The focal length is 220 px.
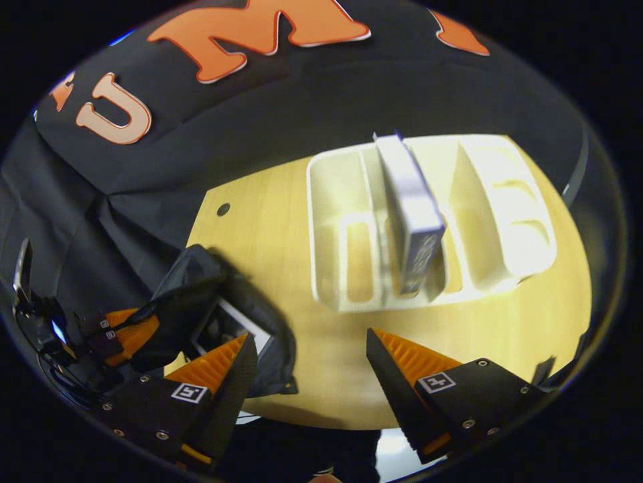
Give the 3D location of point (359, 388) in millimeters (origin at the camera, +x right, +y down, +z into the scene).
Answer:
(69, 269, 270)

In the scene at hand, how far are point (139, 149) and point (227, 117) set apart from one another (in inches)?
13.20

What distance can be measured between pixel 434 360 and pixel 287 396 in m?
0.354

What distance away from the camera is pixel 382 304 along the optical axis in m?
0.331

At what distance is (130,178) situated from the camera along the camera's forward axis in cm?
54.2

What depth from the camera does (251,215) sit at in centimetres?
56.3

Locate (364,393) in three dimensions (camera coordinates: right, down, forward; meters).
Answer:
(0.078, 0.276, 0.262)

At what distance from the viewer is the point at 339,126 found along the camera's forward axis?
0.452 meters

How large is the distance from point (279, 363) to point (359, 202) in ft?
1.172

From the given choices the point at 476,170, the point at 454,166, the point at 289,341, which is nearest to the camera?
the point at 476,170

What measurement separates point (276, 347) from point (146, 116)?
674 mm

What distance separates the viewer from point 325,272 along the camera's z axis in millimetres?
317

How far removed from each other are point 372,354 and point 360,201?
0.317 m

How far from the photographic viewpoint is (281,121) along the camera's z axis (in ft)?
1.394

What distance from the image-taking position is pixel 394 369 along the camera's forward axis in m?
0.090

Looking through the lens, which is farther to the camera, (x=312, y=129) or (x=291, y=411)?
(x=312, y=129)

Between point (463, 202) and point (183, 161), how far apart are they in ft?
2.399

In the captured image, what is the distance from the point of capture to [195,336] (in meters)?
0.384

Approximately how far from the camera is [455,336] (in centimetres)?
25.8

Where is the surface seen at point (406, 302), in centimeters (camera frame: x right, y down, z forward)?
(13.9, 11.0, 31.7)

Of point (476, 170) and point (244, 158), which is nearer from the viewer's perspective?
point (476, 170)

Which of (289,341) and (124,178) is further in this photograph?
(124,178)

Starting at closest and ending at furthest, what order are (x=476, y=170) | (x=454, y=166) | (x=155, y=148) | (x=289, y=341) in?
(x=476, y=170), (x=454, y=166), (x=289, y=341), (x=155, y=148)
